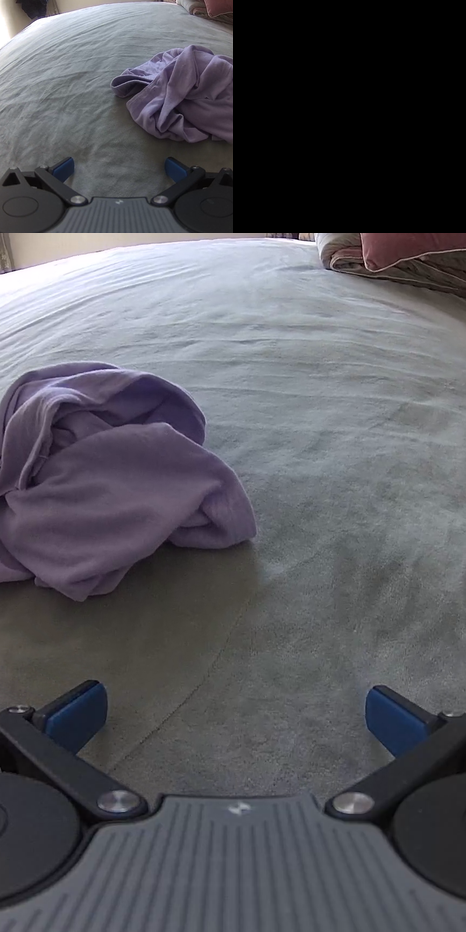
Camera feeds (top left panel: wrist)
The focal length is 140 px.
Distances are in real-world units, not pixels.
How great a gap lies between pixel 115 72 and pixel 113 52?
8.8 centimetres

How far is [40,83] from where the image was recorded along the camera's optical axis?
262 mm

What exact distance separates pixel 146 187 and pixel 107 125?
0.086 meters

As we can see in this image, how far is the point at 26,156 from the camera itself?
0.158 metres

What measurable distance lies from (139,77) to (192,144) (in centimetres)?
10.8

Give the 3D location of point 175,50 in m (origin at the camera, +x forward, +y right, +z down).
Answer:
(0.191, 0.091, -0.104)

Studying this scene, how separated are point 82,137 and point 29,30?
1.238 m

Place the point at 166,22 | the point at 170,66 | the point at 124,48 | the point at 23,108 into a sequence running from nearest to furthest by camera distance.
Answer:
the point at 170,66, the point at 23,108, the point at 124,48, the point at 166,22

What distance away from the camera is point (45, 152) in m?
0.160

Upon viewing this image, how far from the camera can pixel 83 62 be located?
28.6cm

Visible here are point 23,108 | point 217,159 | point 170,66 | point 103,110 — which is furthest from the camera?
point 23,108

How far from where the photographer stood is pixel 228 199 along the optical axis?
0.043 meters

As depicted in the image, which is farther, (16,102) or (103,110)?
(16,102)

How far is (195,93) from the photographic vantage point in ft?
0.465

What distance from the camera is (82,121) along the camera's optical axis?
0.184m

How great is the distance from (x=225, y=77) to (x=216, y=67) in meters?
0.016

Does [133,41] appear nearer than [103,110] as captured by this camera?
No

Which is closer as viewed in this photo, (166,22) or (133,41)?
(133,41)

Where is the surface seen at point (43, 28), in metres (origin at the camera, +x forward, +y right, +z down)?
(0.760, -0.515, -0.635)

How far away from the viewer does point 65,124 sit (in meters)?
0.184

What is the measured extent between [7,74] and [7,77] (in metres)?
0.032

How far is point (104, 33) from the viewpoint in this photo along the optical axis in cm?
40.5

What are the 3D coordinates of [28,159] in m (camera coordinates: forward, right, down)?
(0.155, -0.117, 0.056)
